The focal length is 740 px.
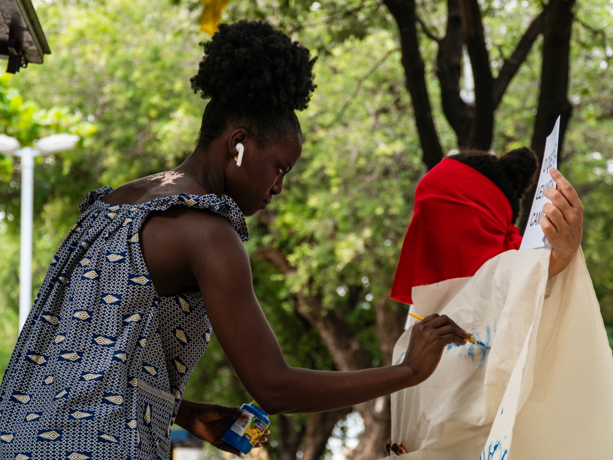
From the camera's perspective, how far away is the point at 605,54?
7061mm

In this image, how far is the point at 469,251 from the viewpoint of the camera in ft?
8.44

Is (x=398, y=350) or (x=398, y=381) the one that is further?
(x=398, y=350)

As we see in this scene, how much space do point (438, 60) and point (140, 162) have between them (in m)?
7.69

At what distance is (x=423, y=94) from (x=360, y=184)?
5161 millimetres

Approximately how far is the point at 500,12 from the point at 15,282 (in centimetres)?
1481

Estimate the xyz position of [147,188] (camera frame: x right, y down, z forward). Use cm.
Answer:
(-41, -11, 192)

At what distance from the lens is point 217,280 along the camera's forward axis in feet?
5.59

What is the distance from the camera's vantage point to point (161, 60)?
11.5 m

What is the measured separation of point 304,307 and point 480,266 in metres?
10.7

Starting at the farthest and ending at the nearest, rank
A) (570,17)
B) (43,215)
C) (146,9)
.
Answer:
(43,215), (146,9), (570,17)

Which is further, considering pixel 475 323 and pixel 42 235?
pixel 42 235

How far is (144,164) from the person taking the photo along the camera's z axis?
1242 centimetres

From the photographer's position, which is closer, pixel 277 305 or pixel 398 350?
pixel 398 350

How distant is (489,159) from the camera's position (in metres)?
2.78

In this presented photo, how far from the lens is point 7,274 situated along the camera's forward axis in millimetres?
19448

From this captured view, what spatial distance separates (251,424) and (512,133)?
9.15 metres

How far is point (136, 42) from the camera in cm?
1211

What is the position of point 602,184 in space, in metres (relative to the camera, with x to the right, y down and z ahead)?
(4.32, -0.66, 10.73)

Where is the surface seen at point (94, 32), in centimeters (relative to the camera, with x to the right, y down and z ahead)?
(-337, -314, 1176)

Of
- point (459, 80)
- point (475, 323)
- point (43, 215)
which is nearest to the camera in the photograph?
point (475, 323)

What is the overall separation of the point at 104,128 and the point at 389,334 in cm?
589

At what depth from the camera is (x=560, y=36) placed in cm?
464
